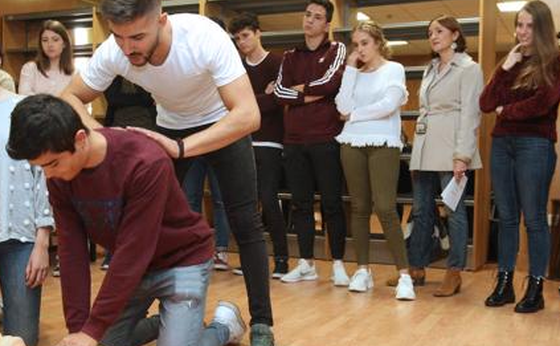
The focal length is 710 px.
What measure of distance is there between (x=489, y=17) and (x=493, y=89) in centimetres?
139

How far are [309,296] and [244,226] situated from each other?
125cm

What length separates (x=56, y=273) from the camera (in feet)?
12.8

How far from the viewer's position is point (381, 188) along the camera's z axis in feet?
11.5

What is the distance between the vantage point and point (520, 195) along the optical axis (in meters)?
3.17

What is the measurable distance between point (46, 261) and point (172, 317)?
51 cm

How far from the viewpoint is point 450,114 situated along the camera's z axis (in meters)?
3.59

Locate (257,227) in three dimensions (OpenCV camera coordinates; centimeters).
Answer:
(-7, 17, 227)

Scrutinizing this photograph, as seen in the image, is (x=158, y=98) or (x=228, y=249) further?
(x=228, y=249)

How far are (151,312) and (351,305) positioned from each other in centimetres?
90

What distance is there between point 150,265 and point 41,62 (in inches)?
108

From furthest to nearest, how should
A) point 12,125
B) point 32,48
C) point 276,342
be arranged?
point 32,48, point 276,342, point 12,125

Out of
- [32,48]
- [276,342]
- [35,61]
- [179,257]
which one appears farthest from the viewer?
[32,48]

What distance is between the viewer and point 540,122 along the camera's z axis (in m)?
3.13

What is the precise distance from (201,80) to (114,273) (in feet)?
2.16

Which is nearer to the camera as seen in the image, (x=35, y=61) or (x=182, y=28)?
(x=182, y=28)

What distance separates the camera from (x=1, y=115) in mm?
2356

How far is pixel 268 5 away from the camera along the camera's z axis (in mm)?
5382

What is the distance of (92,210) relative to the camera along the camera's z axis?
1.88 meters

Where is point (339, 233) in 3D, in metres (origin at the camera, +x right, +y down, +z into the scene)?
(0.31, 0.32, 3.71)

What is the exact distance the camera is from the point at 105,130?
6.28 feet

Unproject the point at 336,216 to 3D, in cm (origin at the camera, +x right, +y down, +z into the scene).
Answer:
(29, 23, 369)

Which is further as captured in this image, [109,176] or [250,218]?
[250,218]
